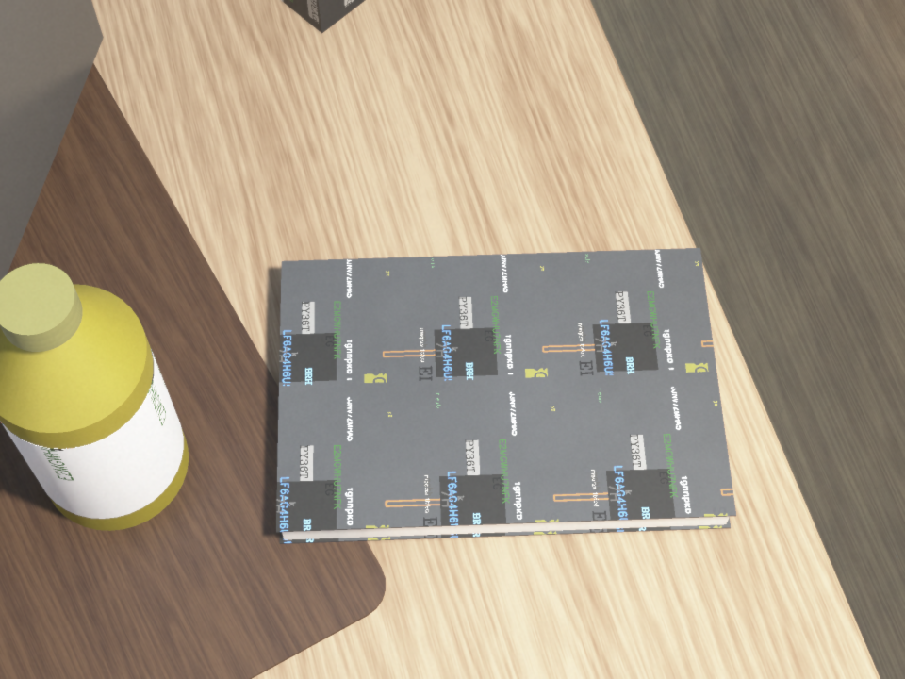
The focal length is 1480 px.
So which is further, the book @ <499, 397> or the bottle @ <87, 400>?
The book
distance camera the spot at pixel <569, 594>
Around 64.3 cm
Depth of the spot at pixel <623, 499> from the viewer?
Around 64.5 cm
